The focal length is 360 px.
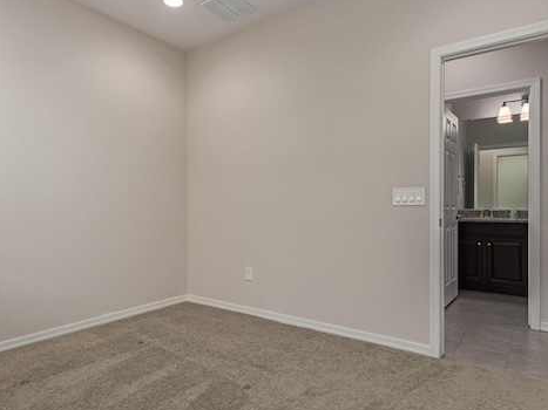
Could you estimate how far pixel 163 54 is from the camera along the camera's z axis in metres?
3.80

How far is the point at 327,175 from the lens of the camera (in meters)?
3.13

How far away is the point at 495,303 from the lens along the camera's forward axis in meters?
4.28

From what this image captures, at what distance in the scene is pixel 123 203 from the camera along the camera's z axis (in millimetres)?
3375

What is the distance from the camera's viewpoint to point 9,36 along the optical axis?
8.37 feet

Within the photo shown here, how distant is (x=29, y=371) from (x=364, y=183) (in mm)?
2677

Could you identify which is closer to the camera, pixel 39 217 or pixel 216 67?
pixel 39 217

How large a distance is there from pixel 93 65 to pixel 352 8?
7.41ft

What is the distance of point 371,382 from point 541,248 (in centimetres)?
228

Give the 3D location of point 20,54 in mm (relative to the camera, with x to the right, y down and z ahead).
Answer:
(-1931, -1149, 2616)

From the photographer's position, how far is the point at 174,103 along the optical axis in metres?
3.92

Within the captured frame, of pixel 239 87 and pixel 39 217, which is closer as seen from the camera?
pixel 39 217

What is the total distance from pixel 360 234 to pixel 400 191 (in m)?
0.46

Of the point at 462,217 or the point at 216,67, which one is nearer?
the point at 216,67

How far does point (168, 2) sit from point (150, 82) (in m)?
0.84

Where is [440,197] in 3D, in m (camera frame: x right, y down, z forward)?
(1.15, -0.05, 2.66)

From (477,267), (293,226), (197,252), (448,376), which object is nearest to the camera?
(448,376)

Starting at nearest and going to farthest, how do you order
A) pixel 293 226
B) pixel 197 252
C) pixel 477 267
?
pixel 293 226, pixel 197 252, pixel 477 267

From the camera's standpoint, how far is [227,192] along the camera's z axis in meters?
3.76

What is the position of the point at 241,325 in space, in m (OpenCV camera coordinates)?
(-0.30, 1.07, 3.22)

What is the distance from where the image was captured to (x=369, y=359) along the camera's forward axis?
101 inches

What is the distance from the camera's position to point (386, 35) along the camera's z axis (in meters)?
2.87

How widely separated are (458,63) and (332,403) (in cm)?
345
